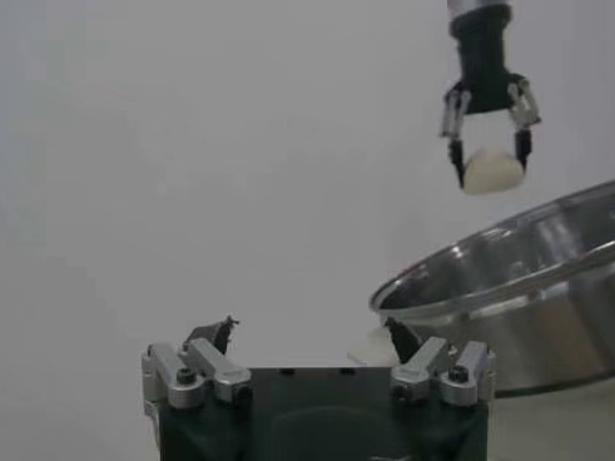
Compute the depth of point (313, 99) in camera coordinates. Measure in meters.
Looks like 0.718 metres.
Compute the depth of point (593, 430) in camera coordinates. Measure in meters.
About 0.264 metres from the camera.
So how far away from us is point (355, 53) in this picture, in meters?
I'd say 0.739 metres.
Range to point (135, 51), in meters?
That's 0.662 metres.
Please estimate how far point (135, 51) lies from point (313, 99). Measure in meters.
~0.305 metres
Quick check: how far is point (355, 53) from point (402, 311), in meters?
About 0.565 metres.
Give me the range from the camera to point (415, 284). Measure in meters.
About 0.495 metres from the camera.
